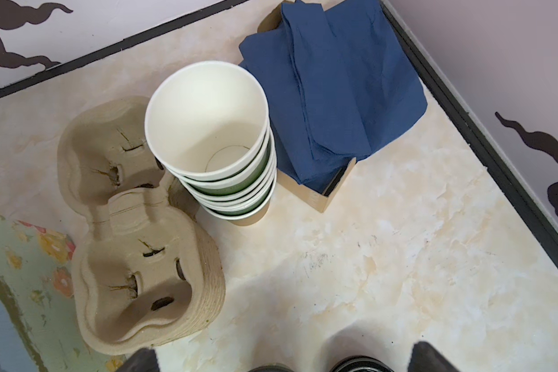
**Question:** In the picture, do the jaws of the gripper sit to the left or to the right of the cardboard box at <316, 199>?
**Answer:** left

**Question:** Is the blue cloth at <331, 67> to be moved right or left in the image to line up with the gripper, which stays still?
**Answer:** left

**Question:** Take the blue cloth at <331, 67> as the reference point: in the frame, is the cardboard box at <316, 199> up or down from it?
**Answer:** down

